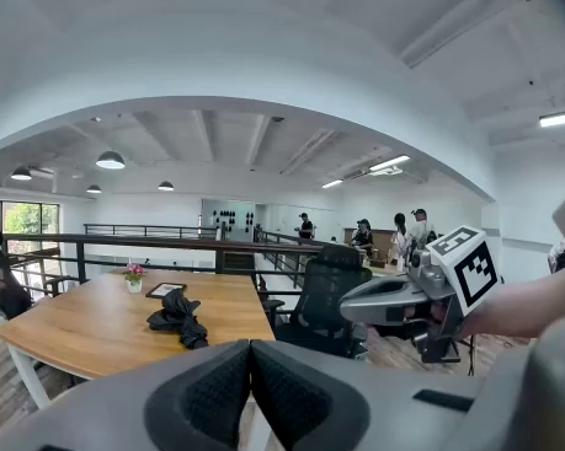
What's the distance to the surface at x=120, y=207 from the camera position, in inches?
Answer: It's roughly 192.8 in from the lens.
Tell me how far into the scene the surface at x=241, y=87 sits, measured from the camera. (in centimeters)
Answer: Its depth is about 134.2 cm.
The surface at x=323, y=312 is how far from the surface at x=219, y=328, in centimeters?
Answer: Somewhere around 93.2 cm.
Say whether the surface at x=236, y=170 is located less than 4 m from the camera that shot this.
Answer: no
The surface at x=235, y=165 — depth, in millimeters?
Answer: About 5825 mm.
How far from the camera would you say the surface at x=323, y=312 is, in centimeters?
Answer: 127.8 cm from the camera.
